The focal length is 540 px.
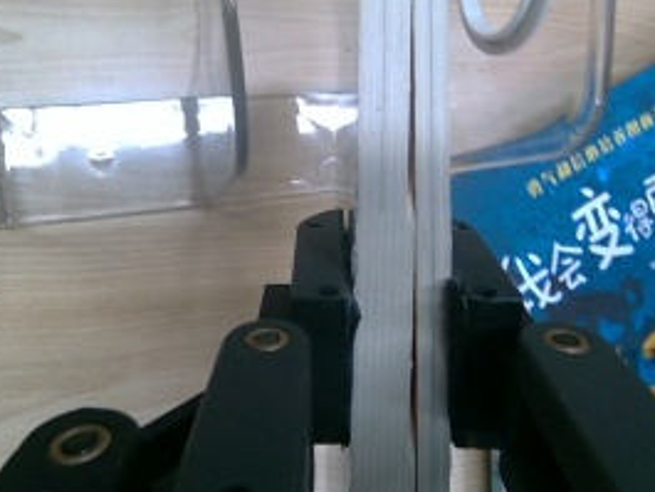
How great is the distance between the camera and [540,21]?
13.6 centimetres

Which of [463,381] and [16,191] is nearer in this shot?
[463,381]

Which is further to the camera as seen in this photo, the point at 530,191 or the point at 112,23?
the point at 530,191

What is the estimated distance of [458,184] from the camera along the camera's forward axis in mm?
240

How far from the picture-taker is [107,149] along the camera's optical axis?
227 millimetres

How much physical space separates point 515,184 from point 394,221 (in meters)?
0.18

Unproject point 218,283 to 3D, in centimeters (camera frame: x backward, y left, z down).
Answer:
(-24.2, 4.9, 1.7)

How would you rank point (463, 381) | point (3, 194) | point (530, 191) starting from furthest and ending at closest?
point (530, 191), point (3, 194), point (463, 381)

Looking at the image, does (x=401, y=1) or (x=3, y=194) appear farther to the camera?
(x=3, y=194)

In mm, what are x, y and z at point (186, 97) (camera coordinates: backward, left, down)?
(-234, 61, -65)

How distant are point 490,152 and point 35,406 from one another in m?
0.24

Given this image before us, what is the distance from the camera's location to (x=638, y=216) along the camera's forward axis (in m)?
0.27

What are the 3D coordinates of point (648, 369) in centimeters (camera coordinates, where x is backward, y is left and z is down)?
(-27.6, -16.7, 6.4)

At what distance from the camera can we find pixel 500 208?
247mm

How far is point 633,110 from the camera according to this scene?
0.27 meters

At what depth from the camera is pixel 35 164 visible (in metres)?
0.22

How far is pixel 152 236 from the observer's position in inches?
9.18

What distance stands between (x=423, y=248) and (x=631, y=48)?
0.28m

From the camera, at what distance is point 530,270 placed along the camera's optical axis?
25.3 cm

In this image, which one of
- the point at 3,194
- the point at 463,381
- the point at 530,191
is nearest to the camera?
the point at 463,381

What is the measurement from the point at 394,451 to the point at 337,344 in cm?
2.0

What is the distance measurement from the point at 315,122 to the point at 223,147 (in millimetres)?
44
